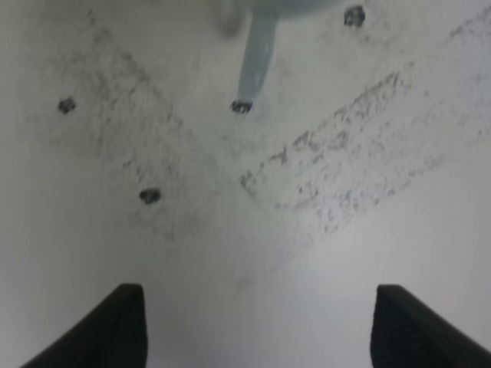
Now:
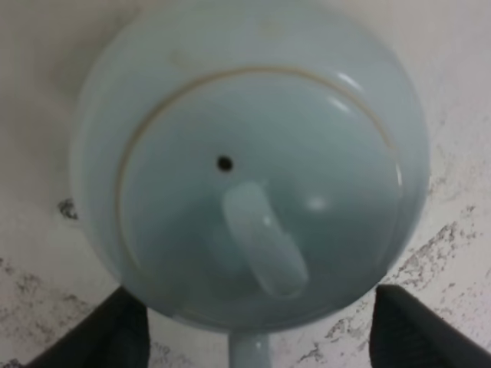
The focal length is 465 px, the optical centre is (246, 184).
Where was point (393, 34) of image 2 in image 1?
out of view
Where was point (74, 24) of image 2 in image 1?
out of view
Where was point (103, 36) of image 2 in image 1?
out of view
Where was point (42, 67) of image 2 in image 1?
out of view
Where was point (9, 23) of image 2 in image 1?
out of view
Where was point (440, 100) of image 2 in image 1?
out of view
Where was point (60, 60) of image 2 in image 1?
out of view
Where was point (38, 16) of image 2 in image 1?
out of view
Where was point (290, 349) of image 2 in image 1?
[255, 152]
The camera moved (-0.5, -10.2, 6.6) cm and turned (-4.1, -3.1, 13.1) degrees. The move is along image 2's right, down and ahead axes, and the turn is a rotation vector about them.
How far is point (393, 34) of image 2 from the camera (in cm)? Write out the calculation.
In image 1: out of view, so can't triangulate
Depth by eye ≈ 14.5 cm
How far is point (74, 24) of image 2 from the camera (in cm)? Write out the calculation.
In image 1: out of view, so can't triangulate
Depth by eye ≈ 13.4 cm
